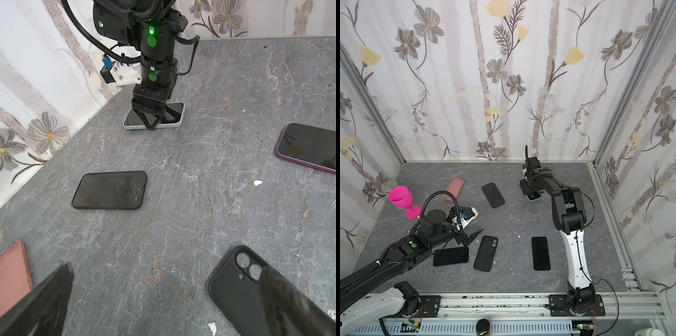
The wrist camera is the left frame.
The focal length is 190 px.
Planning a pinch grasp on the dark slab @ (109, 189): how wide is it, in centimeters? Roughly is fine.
8 centimeters
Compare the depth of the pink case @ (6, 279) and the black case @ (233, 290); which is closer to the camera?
the black case
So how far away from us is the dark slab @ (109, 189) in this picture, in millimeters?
361 millimeters
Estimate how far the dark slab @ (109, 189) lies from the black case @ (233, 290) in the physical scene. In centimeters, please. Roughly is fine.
25 centimeters
